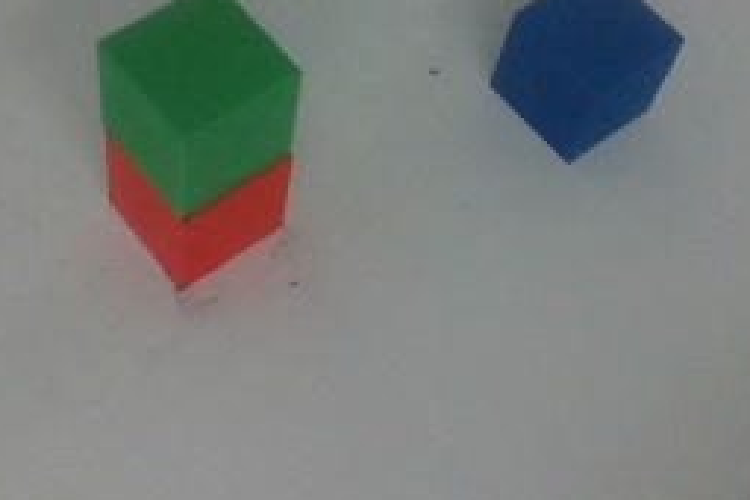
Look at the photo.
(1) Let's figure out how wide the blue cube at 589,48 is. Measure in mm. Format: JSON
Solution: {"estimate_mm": 68}
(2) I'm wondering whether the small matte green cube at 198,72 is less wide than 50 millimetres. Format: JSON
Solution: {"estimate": false}
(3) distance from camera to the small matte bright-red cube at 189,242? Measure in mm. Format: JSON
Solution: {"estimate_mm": 486}
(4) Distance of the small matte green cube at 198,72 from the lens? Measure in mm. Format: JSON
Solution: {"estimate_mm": 447}
